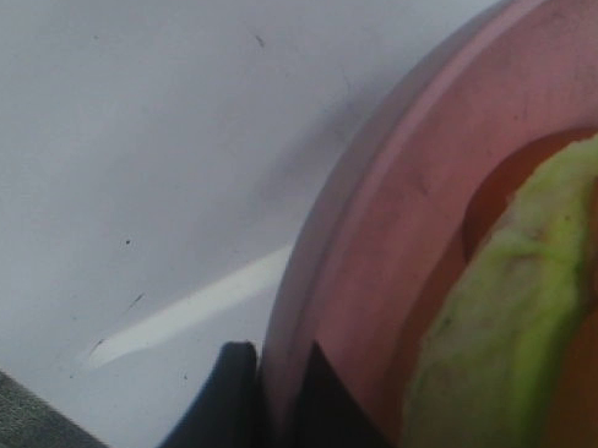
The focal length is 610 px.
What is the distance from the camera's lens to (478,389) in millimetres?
138

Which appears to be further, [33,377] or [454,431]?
[33,377]

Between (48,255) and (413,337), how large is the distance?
0.151 metres

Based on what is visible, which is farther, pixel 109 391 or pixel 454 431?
pixel 109 391

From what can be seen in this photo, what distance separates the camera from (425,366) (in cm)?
14.3

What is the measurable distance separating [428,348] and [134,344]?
0.150m

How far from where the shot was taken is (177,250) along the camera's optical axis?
254mm

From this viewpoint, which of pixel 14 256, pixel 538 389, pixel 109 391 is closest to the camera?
pixel 538 389

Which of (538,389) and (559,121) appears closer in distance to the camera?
(538,389)

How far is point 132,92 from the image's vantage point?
0.236 m

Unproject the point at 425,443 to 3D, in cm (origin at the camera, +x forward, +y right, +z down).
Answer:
(14.0, 2.8, 4.9)

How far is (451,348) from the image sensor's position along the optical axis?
0.464 ft

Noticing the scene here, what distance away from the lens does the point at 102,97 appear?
0.760 feet

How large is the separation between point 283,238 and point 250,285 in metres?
0.026

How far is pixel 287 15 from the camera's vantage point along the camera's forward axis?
256mm

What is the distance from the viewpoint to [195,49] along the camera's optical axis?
0.243 meters

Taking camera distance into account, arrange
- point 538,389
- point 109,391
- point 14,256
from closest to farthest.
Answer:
point 538,389, point 14,256, point 109,391

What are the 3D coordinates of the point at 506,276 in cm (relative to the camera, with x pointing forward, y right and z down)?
(14.1, 4.7, 1.2)

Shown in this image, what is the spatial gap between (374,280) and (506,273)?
0.030 m

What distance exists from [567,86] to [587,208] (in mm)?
38

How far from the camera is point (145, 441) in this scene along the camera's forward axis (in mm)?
264

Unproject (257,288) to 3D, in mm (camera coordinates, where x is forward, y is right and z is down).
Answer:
(273, -18, 29)

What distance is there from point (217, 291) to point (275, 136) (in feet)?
0.237
